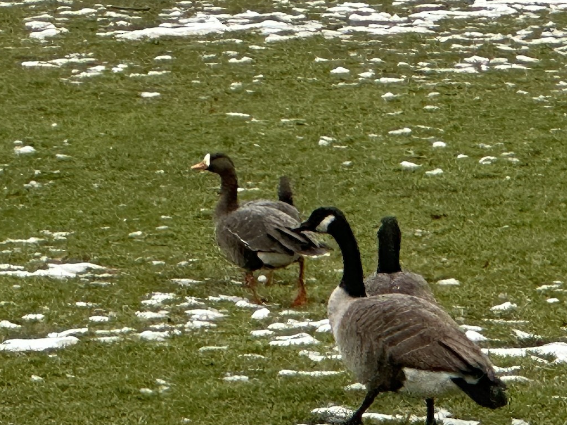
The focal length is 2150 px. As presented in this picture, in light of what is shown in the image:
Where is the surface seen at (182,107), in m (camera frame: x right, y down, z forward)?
(-1.61, -1.68, 34.42)

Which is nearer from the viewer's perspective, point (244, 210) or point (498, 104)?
point (244, 210)

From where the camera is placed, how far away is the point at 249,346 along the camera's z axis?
60.6 feet

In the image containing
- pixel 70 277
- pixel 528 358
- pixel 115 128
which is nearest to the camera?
pixel 528 358

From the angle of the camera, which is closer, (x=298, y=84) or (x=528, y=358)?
(x=528, y=358)

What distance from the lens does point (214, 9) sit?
42928 mm

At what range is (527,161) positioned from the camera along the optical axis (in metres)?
30.1

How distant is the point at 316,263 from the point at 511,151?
7.49 m

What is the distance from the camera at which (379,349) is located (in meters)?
14.4

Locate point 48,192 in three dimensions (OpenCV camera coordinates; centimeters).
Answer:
(-307, -27, 2819)

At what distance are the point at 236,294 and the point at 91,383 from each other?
539cm

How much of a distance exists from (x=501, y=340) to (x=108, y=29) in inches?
909

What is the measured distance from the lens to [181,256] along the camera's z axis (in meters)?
24.2

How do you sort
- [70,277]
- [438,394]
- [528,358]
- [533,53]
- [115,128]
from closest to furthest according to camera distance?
[438,394] → [528,358] → [70,277] → [115,128] → [533,53]

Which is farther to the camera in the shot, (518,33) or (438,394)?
(518,33)

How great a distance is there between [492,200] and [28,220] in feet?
19.4

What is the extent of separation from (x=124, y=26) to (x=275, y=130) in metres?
9.17

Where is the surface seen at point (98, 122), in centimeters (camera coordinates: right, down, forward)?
(-285, -139, 3310)

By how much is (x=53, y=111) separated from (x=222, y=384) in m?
17.8

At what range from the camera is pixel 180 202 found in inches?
1088

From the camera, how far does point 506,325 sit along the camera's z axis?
64.6 feet

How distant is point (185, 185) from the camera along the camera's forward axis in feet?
94.8

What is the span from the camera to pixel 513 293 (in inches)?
852
